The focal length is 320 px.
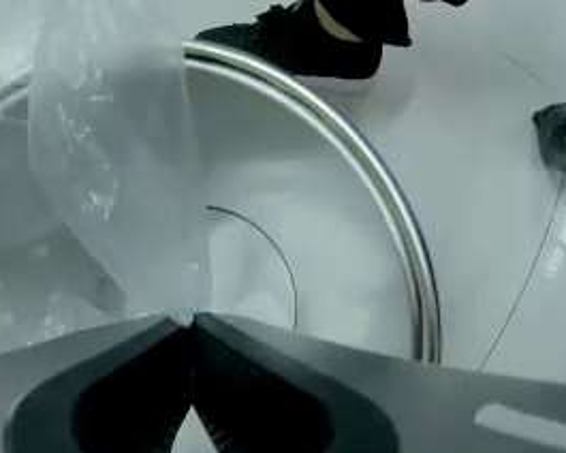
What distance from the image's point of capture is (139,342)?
8.8 cm

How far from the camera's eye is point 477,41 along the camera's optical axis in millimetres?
538

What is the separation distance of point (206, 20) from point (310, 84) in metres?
0.240

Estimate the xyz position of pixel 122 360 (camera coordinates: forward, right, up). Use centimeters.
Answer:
(7.7, -4.0, -3.7)

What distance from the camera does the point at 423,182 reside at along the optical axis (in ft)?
1.522

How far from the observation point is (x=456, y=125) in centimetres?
49.0

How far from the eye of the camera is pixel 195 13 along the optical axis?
0.495 meters

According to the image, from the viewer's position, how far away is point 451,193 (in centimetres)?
46.6

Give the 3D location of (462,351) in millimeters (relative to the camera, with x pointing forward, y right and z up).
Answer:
(426, 239, -167)

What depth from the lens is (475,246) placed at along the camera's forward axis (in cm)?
45.5

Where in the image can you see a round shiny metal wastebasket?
[421,263]

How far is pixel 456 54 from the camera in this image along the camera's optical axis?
0.523 m

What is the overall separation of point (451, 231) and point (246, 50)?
0.377 metres
